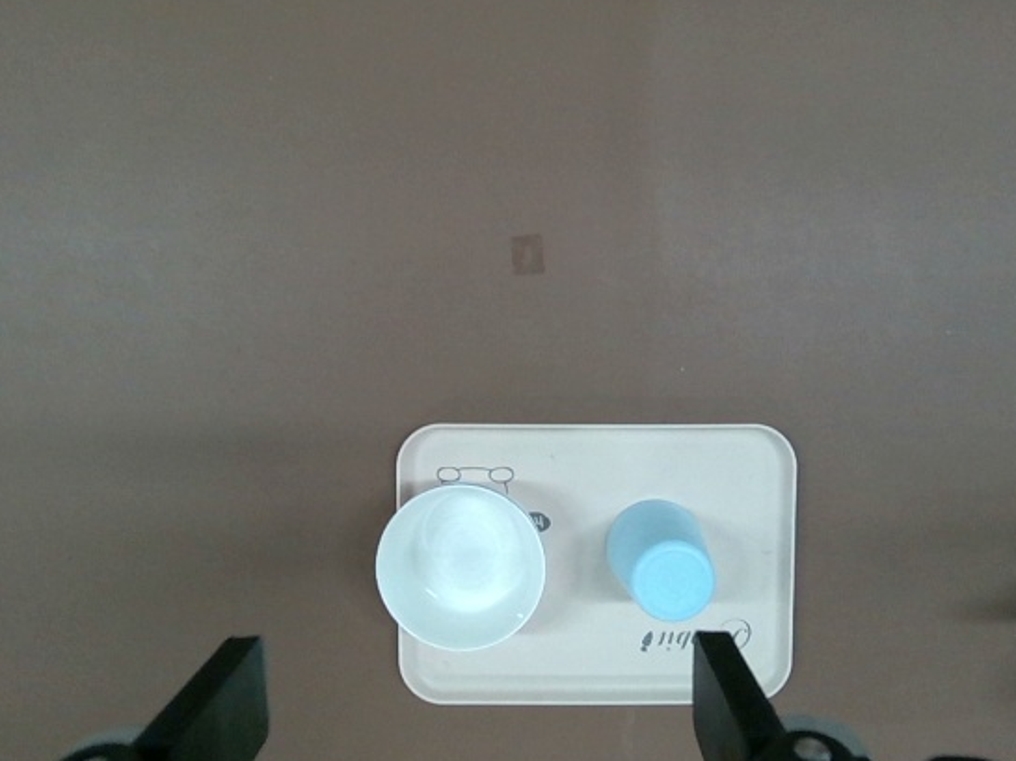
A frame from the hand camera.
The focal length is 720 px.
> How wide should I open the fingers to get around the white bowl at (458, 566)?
11.9 cm
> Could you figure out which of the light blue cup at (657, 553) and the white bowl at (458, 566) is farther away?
the white bowl
